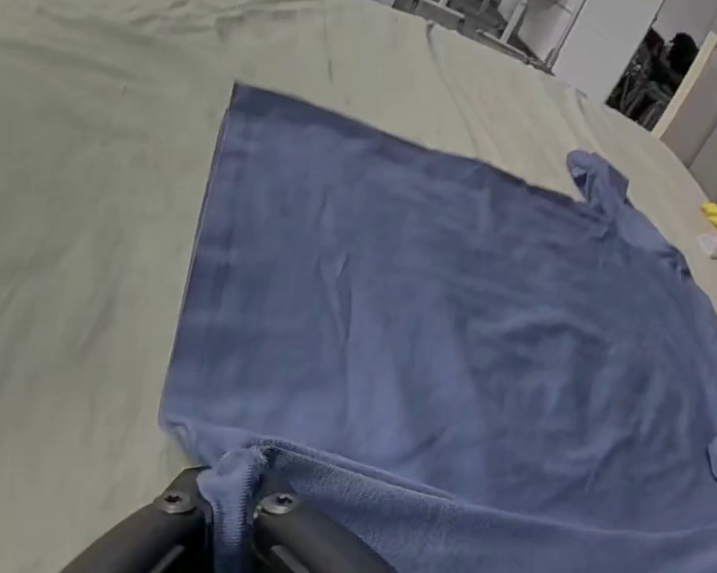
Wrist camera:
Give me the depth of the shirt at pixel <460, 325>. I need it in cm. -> 30.8 centimetres
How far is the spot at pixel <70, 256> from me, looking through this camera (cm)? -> 21.9 centimetres
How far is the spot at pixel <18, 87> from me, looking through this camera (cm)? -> 28.9 centimetres
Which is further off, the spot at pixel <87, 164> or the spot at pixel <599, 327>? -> The spot at pixel <599, 327>
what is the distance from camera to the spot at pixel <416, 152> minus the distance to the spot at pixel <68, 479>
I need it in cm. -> 28.1 centimetres
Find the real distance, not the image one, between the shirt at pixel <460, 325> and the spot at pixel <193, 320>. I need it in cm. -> 17.5 centimetres
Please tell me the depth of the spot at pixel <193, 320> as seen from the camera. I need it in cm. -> 22.7 centimetres
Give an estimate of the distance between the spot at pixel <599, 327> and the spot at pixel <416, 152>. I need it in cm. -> 23.7 centimetres
